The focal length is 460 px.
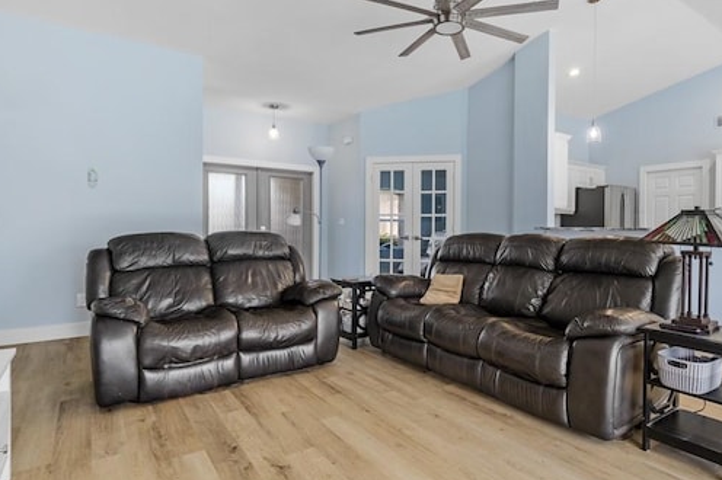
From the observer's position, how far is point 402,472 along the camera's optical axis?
2070mm

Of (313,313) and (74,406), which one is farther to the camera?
(313,313)

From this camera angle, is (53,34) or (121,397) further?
(53,34)

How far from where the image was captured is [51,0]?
3.89m

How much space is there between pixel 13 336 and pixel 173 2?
3227 millimetres

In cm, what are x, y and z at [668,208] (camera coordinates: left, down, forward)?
(-479, -49, 686)

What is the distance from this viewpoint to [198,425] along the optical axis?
8.50 ft

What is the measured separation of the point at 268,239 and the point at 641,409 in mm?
2961

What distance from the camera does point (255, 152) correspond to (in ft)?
23.1

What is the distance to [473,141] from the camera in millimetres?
6096

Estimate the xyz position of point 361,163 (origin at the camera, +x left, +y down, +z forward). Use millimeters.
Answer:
(-23, -1139, 6806)

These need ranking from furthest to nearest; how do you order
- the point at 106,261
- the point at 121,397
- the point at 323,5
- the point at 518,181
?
the point at 518,181 → the point at 323,5 → the point at 106,261 → the point at 121,397

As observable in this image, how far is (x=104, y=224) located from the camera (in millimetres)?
4596

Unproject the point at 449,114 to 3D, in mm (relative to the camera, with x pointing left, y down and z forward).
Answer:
(-1236, -1759, 6300)

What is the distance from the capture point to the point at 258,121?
705cm

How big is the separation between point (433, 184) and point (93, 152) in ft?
13.3

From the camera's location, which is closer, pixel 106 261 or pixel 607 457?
pixel 607 457

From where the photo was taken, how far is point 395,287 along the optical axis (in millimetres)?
3801

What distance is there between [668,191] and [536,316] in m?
5.32

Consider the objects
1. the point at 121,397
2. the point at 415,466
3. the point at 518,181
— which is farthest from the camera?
the point at 518,181

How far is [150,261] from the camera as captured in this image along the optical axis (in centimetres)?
352

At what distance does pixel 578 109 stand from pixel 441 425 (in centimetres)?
663

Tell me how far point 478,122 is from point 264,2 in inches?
125
